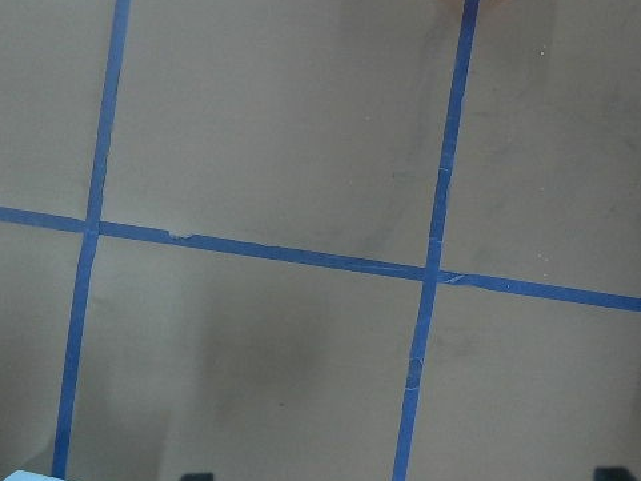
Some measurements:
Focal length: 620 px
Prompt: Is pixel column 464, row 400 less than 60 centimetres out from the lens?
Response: yes

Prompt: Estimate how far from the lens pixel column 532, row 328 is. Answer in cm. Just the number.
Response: 44.0

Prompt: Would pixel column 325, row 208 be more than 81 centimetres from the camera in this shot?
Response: no

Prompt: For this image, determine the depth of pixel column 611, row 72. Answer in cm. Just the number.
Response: 43.5

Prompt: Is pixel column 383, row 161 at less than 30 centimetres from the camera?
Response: no

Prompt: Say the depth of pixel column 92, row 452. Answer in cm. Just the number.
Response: 45.3

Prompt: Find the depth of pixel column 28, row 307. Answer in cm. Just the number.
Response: 45.3

